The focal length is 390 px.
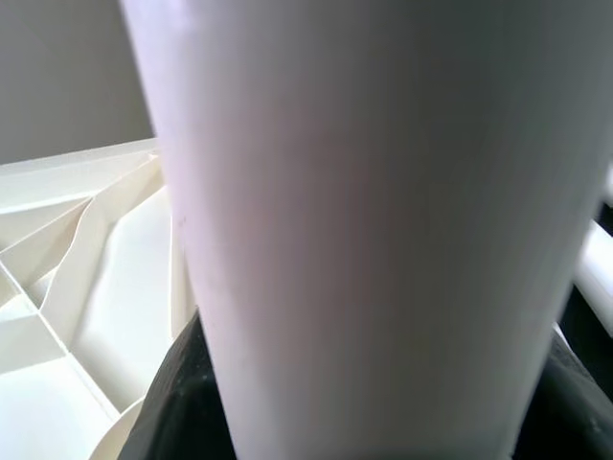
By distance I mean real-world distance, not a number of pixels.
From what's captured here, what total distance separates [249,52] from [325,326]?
34 mm

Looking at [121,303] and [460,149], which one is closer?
[460,149]

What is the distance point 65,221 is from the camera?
275 mm

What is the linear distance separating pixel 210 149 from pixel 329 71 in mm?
17

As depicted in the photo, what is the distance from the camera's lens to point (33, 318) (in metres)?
0.184

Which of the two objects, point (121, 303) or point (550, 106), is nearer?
point (550, 106)

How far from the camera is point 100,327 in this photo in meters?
0.186

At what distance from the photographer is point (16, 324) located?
0.179 m

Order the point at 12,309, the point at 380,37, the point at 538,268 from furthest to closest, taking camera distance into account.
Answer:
the point at 12,309
the point at 538,268
the point at 380,37

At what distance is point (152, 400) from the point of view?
60mm

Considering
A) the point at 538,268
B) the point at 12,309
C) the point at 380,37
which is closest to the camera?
the point at 380,37

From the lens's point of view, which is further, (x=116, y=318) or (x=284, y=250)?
(x=116, y=318)

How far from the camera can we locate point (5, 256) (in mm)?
227

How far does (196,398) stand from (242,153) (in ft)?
0.133

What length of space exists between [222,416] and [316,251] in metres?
0.037

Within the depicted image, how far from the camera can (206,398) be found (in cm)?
6.2

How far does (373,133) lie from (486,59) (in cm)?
1.3

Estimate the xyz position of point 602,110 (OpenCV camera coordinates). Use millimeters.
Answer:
(36, -14, 46)

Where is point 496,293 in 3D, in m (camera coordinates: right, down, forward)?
(0.025, 0.009, 0.051)

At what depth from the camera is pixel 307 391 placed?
5.6 cm

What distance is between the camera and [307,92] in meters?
0.041

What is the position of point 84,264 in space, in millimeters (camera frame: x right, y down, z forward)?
(-131, 23, 228)
